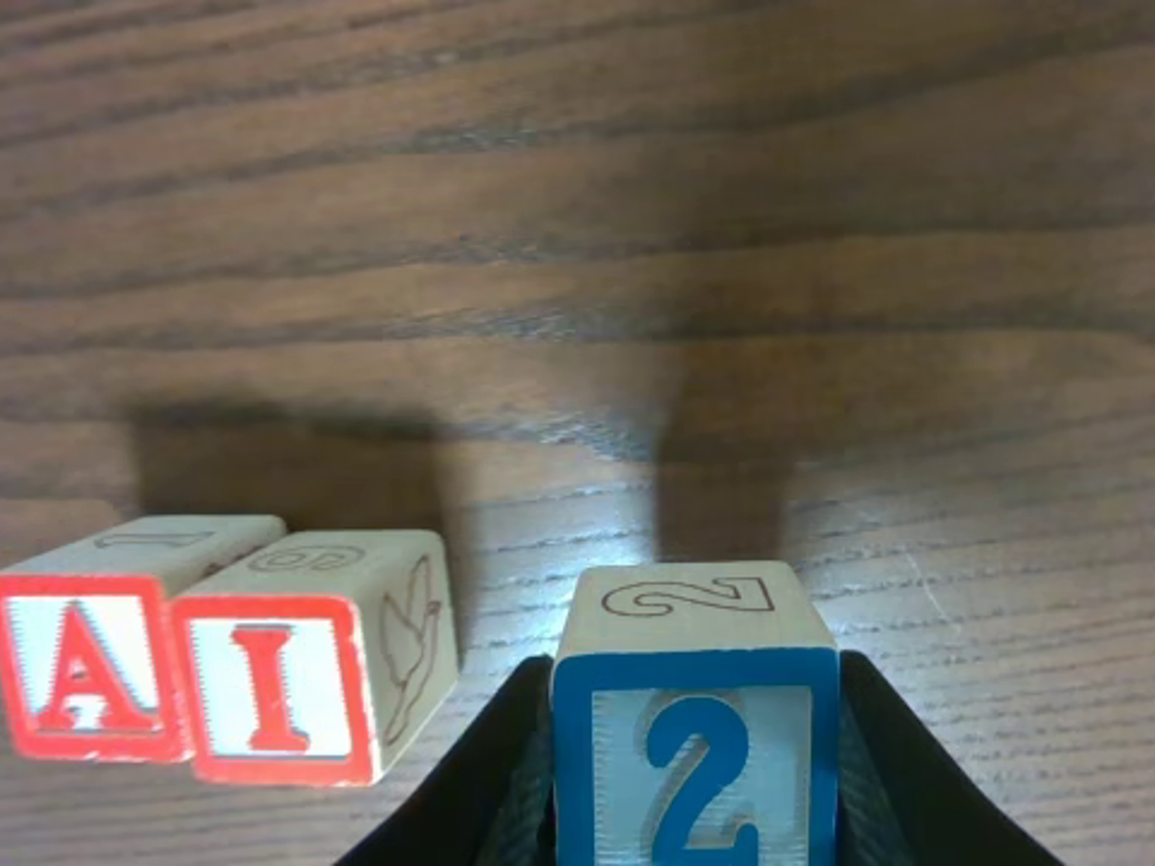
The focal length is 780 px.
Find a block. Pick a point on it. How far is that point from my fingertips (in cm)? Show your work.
Where the fingertips would meet: pixel (681, 716), depth ≈ 9.5 cm
Block: pixel (699, 660), depth ≈ 7.7 cm
Forward = object depth - fingertip depth = 7.7 - 9.5 = -1.8 cm
Right of the fingertips ≈ 0.2 cm
Down from the fingertips ≈ -1.2 cm
Total distance = sqrt(forward^2 + right^2 + down^2) = sqrt((-1.8)^2 + 0.2^2 + (-1.2)^2) = 2.2 cm
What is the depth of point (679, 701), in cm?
7.8
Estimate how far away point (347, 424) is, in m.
0.136
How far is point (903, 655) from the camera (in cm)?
13.2
